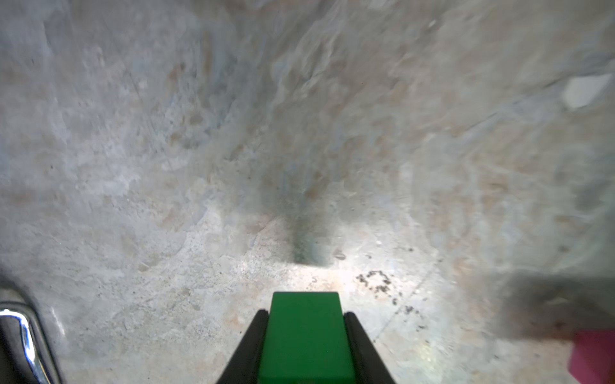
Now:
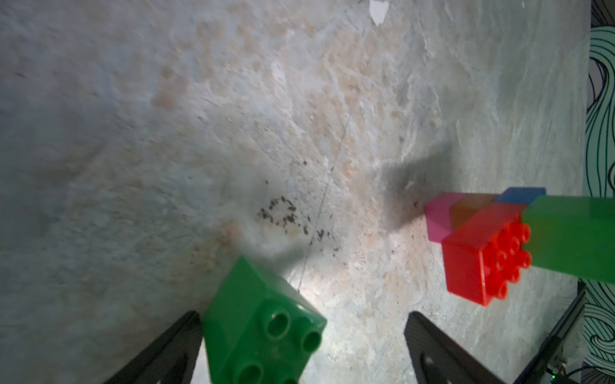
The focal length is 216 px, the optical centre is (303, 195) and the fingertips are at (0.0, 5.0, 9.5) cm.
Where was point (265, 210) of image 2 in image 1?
[363, 276]
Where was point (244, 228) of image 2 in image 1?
[343, 283]
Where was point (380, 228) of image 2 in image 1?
[485, 329]
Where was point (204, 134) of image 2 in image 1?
[332, 216]
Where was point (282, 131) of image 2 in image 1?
[395, 221]
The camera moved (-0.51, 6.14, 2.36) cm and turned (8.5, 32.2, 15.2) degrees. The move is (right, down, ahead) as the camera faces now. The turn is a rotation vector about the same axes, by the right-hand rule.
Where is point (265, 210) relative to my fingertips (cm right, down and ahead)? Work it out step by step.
In image 1: (363, 276)
Lens distortion: small
Without the rotation = (363, 276) rotated by (-8.5, -32.2, -15.2) degrees = (264, 310)
Shift in y = 310 - 210 = 100 px
Pixels from centre = 310 - 195 = 115 px
Depth = (focal length * move down - pixels from centre * move ahead) / shift = (216 * 6.14 - 115 * 2.36) / 100 = (1326.24 - 271.4) / 100 = 1054.84 / 100 = 10.5 cm
Right of the camera = (x - centre x) * depth / focal length = (265 - 303) * 10.5 / 216 = -1.8 cm
Down from the camera = (y - centre y) * depth / focal length = (210 - 195) * 10.5 / 216 = 0.7 cm
From the fingertips = (right, down, depth) - fingertips = (-1.8, 0.7, 10.5) - (0.0, 5.0, 9.5) = (-1.8, -4.3, 1.0) cm
Would closing now pinch that exact spot? no
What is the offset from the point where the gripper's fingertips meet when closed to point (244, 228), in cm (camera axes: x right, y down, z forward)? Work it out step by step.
In image 1: (343, 283)
Lens distortion: small
Without the rotation = (343, 283) rotated by (-8.5, -32.2, -15.2) degrees = (247, 328)
Shift in y = 328 - 228 = 100 px
Pixels from centre = 328 - 195 = 133 px
Depth = (focal length * move down - pixels from centre * move ahead) / shift = (216 * 6.14 - 133 * 2.36) / 100 = (1326.24 - 313.88) / 100 = 1012.36 / 100 = 10.1 cm
Right of the camera ≈ -2.8 cm
Down from the camera ≈ 1.4 cm
From the fingertips = (right, down, depth) - fingertips = (-2.8, 1.4, 10.1) - (0.0, 5.0, 9.5) = (-2.8, -3.6, 0.6) cm
Would closing now pinch that exact spot? no
